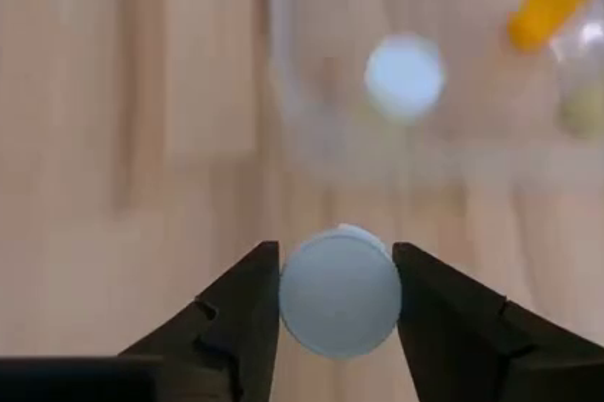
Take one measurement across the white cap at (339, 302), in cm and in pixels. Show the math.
Actual span ≈ 2.7 cm
Opposite edges: (339, 226), (339, 356)
Apparent span = 356 − 226 = 130 px
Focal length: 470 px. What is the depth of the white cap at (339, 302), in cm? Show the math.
Depth = focal length × actual span ÷ apparent span = 470 × 2.7 ÷ 130 = 9.8 cm
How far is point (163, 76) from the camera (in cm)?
21.9
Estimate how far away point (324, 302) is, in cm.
9.8
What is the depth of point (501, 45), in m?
0.243
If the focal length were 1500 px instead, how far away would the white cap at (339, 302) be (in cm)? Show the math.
Depth = focal length × actual span ÷ apparent span = 1500 × 2.7 ÷ 130 = 31.2 cm
